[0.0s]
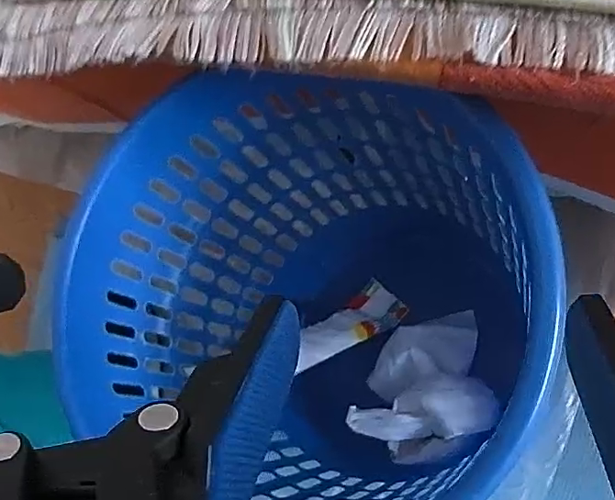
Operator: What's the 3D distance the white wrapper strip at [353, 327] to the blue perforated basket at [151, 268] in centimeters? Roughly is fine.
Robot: 17 cm
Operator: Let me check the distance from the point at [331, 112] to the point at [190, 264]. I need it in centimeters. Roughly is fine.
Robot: 14 cm
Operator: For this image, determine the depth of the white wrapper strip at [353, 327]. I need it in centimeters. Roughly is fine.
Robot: 44 cm
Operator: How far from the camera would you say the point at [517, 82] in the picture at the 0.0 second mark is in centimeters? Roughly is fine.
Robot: 16 cm
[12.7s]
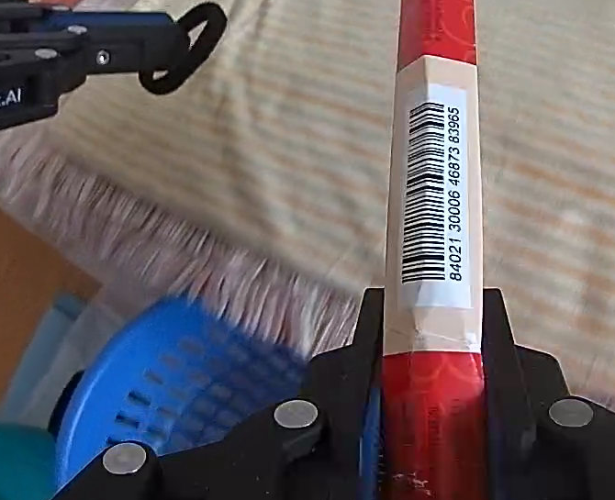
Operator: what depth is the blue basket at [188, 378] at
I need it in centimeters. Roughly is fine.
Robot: 38 cm
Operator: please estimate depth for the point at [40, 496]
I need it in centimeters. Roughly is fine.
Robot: 44 cm
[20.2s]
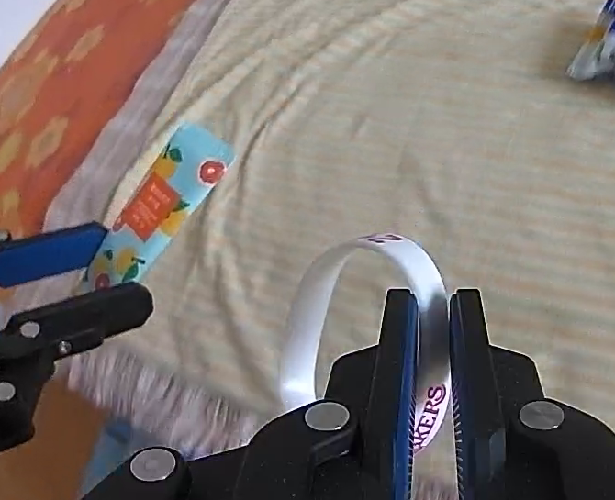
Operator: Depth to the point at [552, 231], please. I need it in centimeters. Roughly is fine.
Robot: 25 cm
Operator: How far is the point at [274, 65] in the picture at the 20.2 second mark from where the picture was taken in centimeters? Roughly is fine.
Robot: 41 cm
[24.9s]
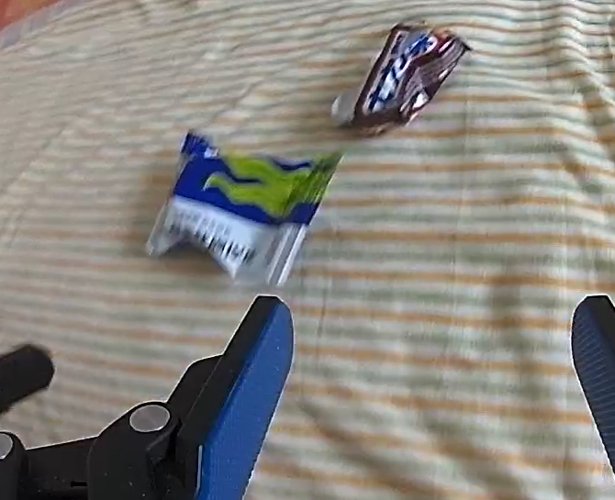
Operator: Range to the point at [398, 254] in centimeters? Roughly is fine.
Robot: 24 cm
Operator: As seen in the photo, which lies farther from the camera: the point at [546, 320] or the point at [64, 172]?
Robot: the point at [64, 172]
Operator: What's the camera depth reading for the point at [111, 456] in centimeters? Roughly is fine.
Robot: 8 cm
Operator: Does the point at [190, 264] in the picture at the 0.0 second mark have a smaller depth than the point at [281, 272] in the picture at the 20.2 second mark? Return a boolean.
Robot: false
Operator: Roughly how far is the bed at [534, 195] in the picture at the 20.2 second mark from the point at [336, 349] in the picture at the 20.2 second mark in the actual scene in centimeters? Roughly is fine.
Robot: 13 cm
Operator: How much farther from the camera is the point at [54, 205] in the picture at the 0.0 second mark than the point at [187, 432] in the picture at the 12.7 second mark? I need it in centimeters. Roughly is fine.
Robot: 30 cm
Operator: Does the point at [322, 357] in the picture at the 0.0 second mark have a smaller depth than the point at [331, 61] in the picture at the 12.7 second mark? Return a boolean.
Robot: false
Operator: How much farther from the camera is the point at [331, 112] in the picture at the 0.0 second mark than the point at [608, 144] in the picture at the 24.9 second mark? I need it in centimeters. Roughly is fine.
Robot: 9 cm
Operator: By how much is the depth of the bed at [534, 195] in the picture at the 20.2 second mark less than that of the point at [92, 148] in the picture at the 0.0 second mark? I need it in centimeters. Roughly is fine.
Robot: 43 cm
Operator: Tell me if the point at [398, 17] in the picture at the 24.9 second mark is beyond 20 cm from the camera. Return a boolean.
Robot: true
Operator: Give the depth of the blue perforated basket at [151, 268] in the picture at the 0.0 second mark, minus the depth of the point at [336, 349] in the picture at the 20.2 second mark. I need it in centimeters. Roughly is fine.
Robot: 6 cm
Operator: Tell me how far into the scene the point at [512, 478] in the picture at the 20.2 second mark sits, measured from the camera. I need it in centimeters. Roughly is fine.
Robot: 7 cm
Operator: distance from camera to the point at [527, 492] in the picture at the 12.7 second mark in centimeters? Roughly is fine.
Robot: 7 cm
